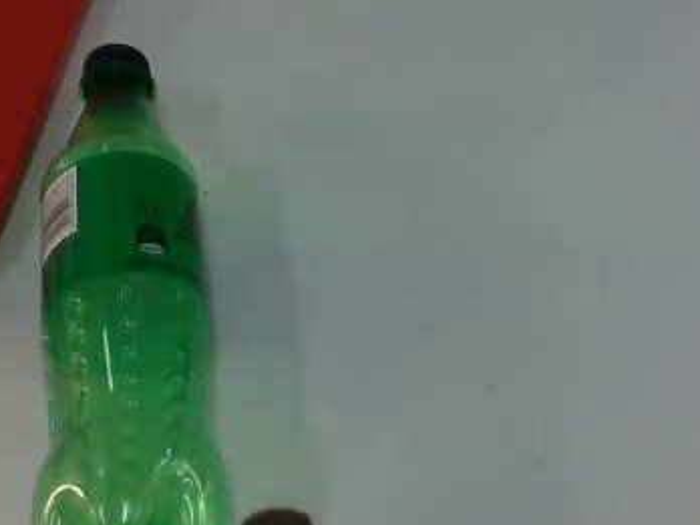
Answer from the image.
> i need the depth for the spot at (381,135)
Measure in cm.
54.0 centimeters
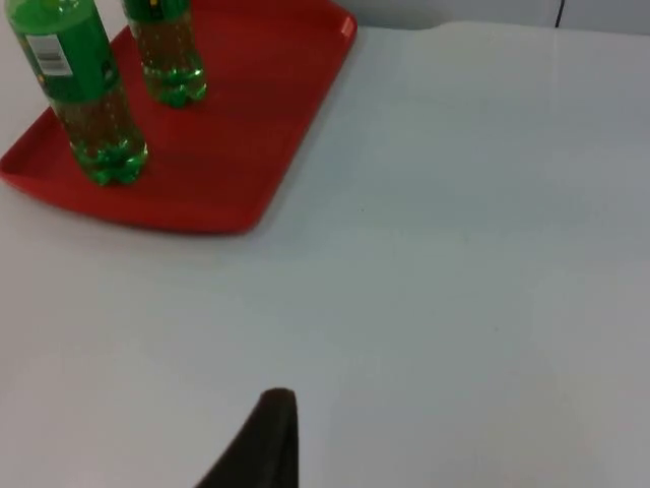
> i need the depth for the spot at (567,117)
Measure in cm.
59.6 centimeters
